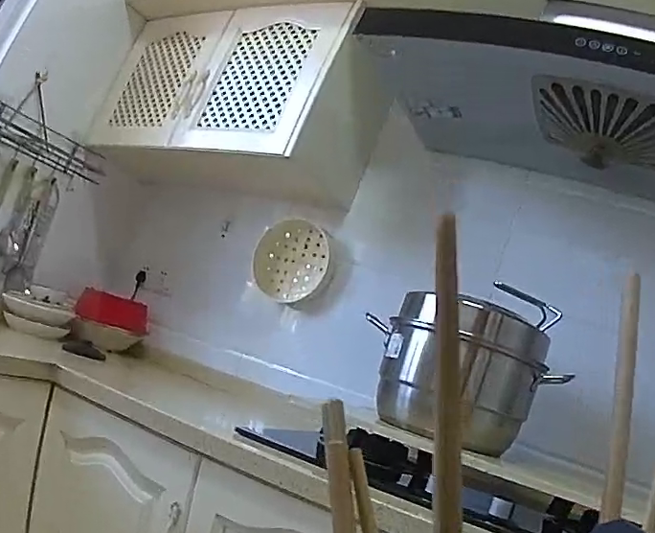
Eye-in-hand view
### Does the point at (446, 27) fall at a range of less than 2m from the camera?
Yes

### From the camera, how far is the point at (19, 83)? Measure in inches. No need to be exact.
54in

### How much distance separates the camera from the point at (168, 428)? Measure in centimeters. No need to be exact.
88cm

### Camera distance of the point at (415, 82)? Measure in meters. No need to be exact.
1.17m

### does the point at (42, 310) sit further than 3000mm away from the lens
No

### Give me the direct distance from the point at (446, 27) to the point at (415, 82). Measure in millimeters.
207mm

